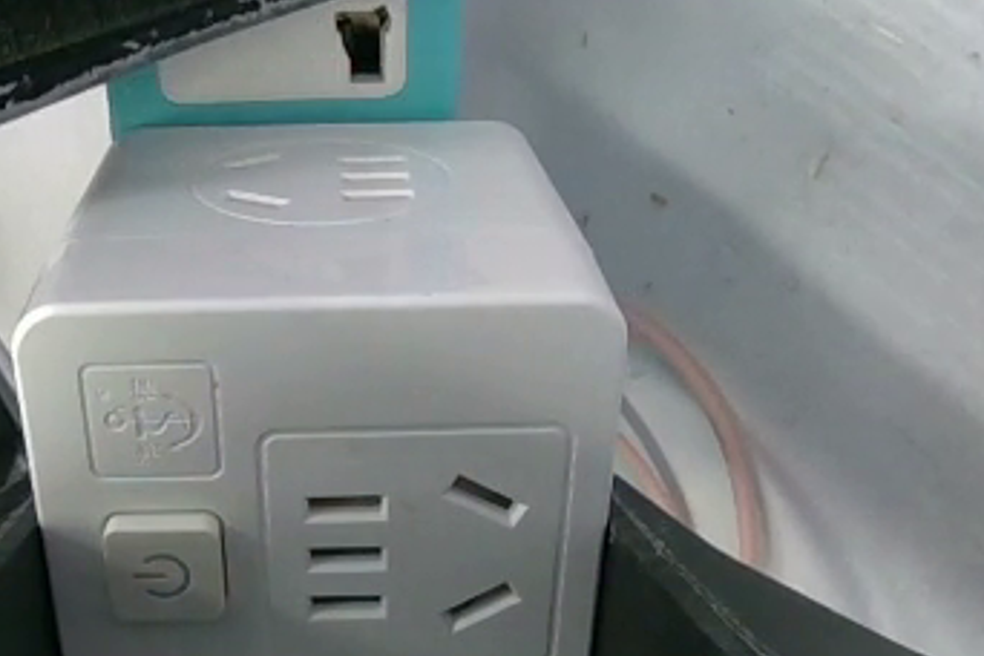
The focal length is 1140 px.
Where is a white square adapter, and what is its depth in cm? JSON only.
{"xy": [320, 352], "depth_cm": 11.0}
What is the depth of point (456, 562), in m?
0.119
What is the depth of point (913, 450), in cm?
17.7
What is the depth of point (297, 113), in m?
0.155
